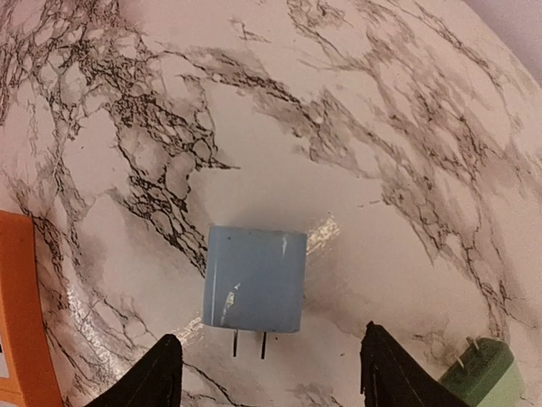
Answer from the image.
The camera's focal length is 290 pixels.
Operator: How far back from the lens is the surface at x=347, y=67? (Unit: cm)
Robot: 16.7 centimeters.
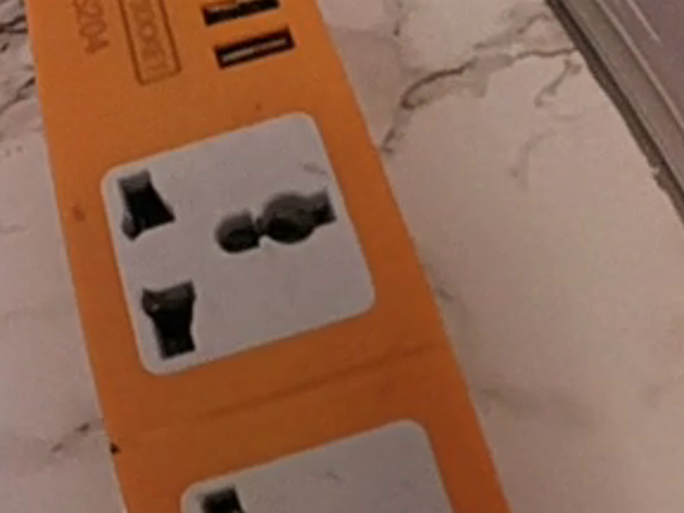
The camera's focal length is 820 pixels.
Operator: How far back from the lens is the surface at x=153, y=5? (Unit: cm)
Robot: 13.5 centimeters.
